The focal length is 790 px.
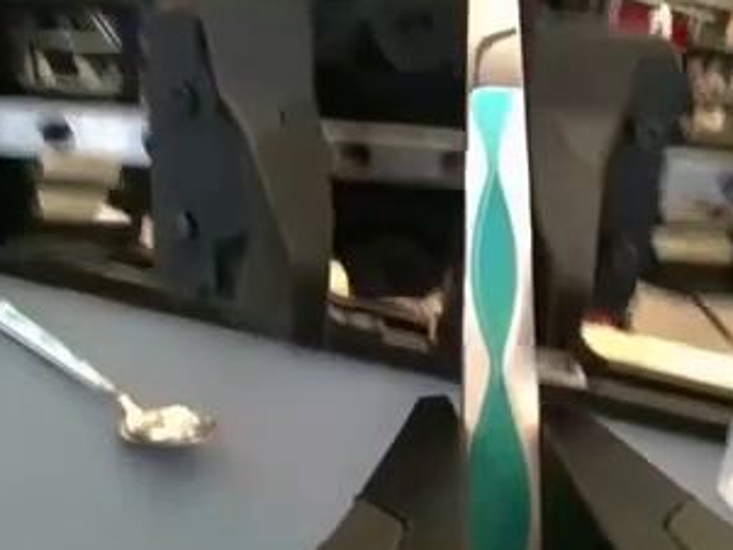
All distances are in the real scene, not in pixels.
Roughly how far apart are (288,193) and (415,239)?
0.222ft

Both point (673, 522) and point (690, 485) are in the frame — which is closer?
point (673, 522)

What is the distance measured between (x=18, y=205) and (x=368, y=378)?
0.393m

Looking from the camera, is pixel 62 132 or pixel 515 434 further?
pixel 62 132

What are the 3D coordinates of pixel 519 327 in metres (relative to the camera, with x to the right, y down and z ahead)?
(0.019, 0.006, 0.095)

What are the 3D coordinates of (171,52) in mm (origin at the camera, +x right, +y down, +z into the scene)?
(-35, -40, 145)

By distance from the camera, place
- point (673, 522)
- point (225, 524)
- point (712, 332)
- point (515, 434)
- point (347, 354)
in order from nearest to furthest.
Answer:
1. point (673, 522)
2. point (515, 434)
3. point (225, 524)
4. point (347, 354)
5. point (712, 332)

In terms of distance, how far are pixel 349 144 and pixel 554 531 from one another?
107mm

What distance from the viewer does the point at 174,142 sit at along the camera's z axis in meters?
0.149

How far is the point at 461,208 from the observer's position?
0.173m

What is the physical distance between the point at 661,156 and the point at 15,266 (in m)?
0.525

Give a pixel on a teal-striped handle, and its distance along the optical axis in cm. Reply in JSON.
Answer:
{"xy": [493, 244], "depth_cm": 9.9}

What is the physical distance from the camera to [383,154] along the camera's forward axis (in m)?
0.169

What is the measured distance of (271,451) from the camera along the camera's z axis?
442 mm

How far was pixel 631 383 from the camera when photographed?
59.7cm

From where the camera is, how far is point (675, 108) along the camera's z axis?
15.3 cm

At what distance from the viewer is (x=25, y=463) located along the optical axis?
1.277 feet

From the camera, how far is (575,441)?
0.289 feet
